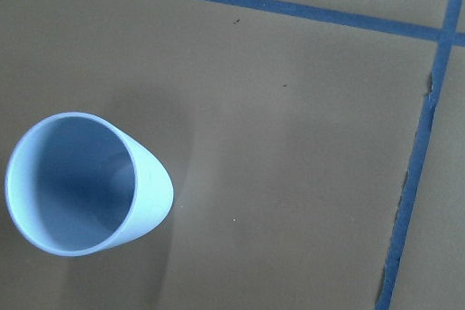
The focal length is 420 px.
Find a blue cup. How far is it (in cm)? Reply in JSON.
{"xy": [87, 190], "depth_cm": 31.5}
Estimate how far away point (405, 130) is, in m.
0.31
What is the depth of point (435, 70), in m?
0.31
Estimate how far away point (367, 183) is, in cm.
31.3
